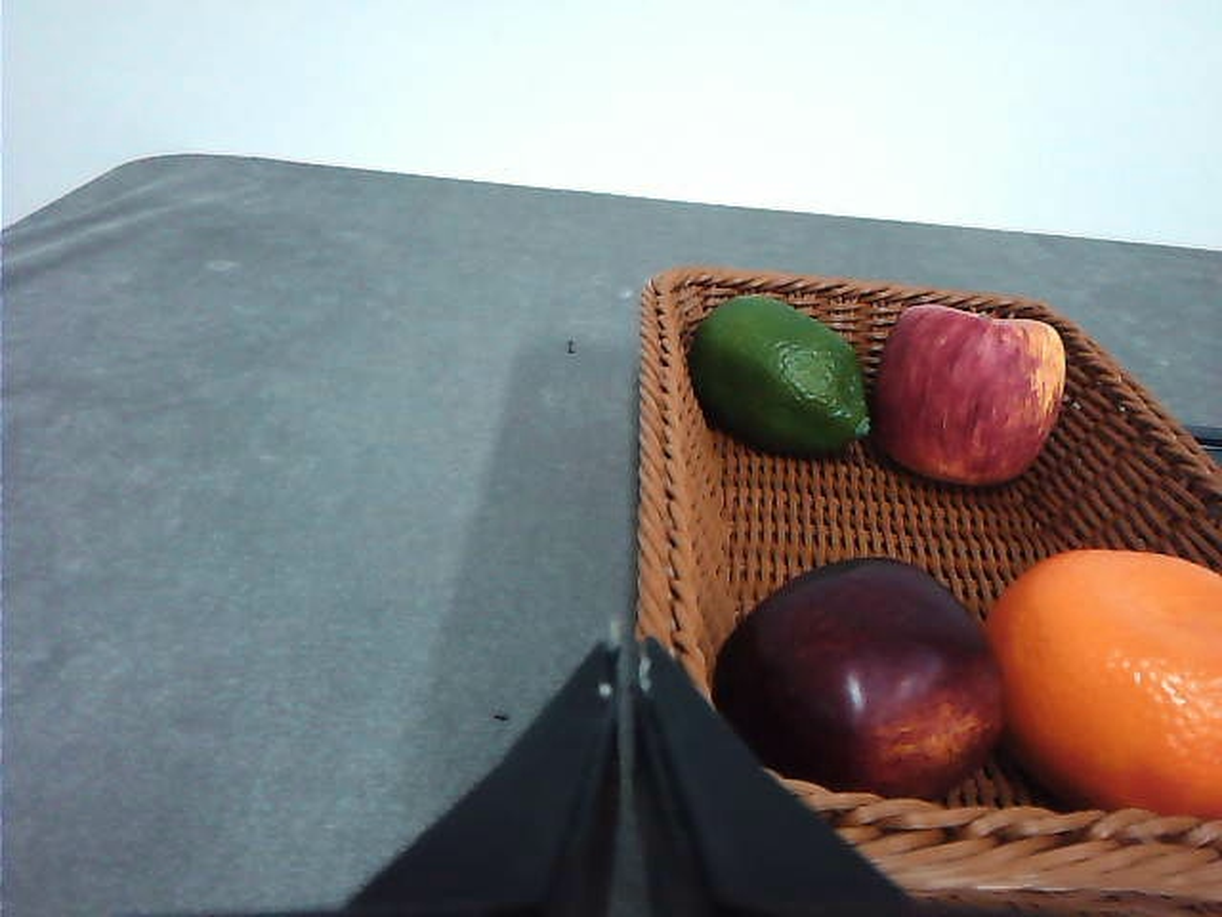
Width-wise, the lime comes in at 2in.
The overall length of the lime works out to 3in.
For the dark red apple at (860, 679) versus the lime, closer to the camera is the dark red apple.
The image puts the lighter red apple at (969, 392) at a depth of 13in.
